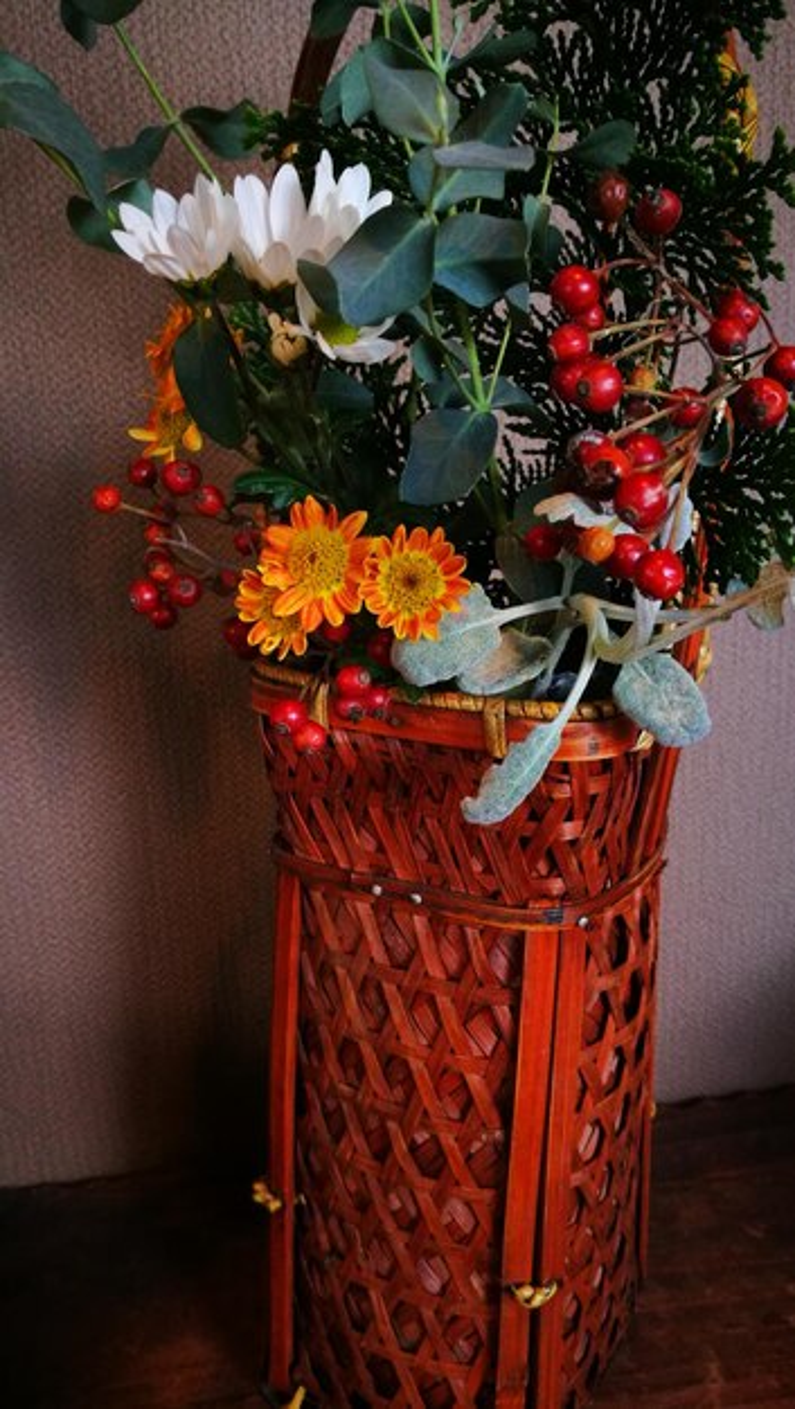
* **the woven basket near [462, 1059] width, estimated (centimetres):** 13
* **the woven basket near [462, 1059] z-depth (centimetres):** 47
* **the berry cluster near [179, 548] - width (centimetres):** 5
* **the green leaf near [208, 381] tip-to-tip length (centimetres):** 4
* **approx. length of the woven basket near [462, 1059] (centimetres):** 24
